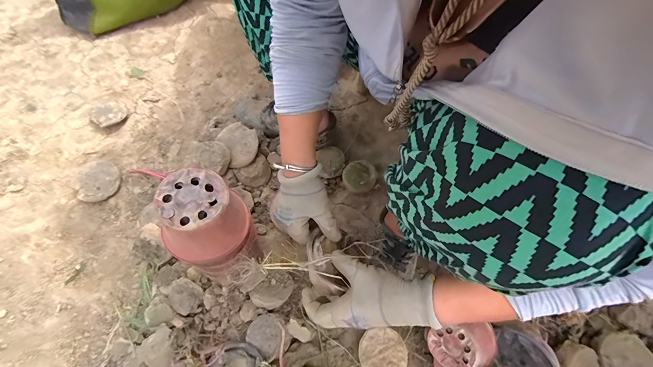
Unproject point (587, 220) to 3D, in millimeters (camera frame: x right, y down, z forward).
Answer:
(118, 17, 128)

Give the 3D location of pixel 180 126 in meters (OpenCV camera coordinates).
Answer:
(-0.343, -0.134, 0.665)

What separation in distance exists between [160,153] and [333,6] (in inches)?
19.96

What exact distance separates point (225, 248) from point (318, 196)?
13.1 centimetres

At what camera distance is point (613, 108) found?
10.5cm

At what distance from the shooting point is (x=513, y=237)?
5.65 inches

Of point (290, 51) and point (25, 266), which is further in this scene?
point (25, 266)

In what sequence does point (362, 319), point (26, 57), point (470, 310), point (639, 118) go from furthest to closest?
1. point (26, 57)
2. point (362, 319)
3. point (470, 310)
4. point (639, 118)

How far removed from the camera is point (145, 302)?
48.5 centimetres

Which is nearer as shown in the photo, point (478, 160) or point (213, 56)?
point (478, 160)

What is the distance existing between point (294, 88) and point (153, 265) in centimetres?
40.7

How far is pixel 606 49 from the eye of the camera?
0.103 metres

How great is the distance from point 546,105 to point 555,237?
0.202ft

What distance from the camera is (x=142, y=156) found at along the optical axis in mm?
626

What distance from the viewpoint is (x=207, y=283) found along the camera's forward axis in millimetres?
487

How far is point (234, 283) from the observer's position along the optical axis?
473mm

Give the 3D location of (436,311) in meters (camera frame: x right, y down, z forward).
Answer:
(0.113, 0.132, 0.294)

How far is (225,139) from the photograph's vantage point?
57.5 cm

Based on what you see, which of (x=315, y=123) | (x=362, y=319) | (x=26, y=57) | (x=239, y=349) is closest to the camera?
(x=362, y=319)

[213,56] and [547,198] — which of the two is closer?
[547,198]

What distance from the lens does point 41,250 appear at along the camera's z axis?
52.7cm

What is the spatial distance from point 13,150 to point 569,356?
1129 millimetres

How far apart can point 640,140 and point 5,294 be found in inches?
31.55
